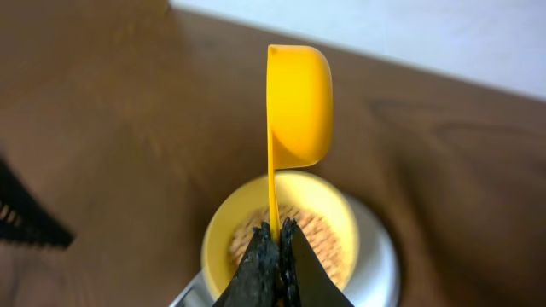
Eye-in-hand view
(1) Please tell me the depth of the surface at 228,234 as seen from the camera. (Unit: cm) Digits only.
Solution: 24.5
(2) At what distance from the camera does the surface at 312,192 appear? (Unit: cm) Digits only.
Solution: 23.7
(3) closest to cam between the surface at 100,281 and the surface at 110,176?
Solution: surface at 100,281
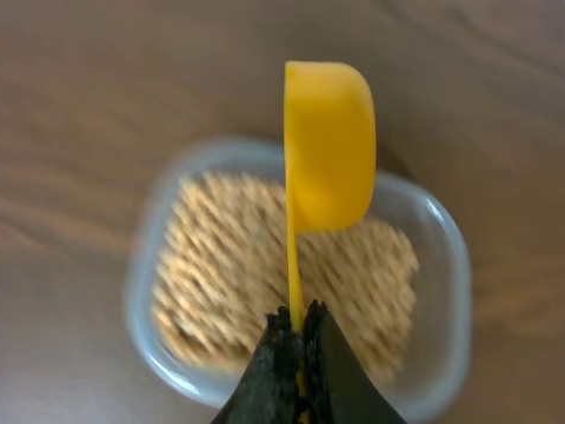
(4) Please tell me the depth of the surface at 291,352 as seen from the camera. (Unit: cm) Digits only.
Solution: 7.9
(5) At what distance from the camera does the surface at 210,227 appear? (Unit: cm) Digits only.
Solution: 19.1
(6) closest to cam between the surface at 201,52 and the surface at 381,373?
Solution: surface at 381,373
